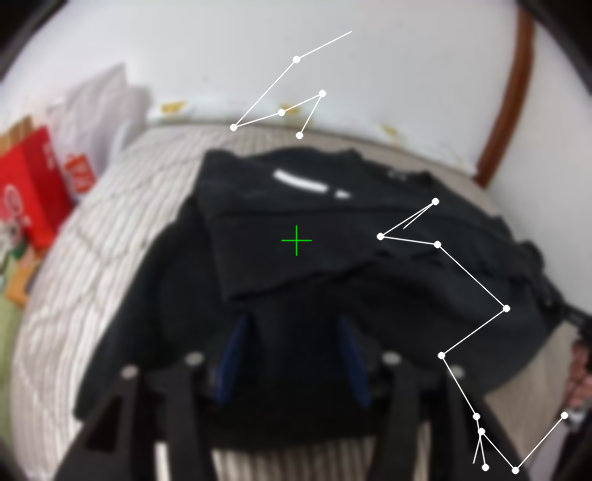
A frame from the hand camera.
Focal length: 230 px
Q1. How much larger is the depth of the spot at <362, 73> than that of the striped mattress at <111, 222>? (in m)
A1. Along the optical axis, the spot at <362, 73> is offset behind the striped mattress at <111, 222> by 0.193 meters.

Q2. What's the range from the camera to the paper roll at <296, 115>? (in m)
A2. From where the picture was taken, the paper roll at <296, 115> is about 0.389 meters away.

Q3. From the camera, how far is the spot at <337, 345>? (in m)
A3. The distance from the camera to the spot at <337, 345> is 0.105 meters.

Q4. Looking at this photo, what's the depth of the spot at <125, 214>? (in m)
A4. Measured from the camera, the spot at <125, 214> is 0.185 meters away.

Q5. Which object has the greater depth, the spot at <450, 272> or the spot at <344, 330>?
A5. Of the spot at <450, 272> and the spot at <344, 330>, the one farther from the camera is the spot at <450, 272>.

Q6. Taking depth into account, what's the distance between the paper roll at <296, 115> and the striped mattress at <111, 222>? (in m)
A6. The actual distance between the paper roll at <296, 115> and the striped mattress at <111, 222> is close to 0.377 meters.

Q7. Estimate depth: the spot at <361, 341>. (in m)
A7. From the look of it, the spot at <361, 341> is 0.083 meters from the camera.

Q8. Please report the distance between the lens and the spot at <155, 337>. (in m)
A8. Along the camera's viewing axis, the spot at <155, 337> is 0.094 meters out.

